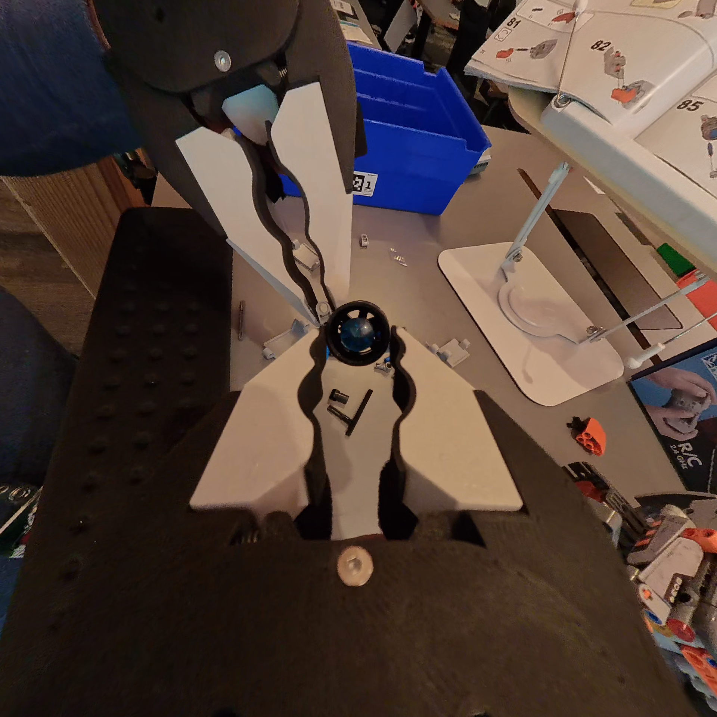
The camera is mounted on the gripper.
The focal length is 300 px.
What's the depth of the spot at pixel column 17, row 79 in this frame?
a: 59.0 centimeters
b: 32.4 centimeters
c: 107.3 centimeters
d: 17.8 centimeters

d: 17.8 centimeters

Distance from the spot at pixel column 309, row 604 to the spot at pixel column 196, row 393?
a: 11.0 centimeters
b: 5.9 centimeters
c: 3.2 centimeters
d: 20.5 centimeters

d: 20.5 centimeters

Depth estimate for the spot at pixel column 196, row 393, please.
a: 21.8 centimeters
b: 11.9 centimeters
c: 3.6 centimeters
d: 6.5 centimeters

a: 21.8 centimeters

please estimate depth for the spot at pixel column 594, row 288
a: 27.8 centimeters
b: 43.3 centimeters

b: 43.3 centimeters

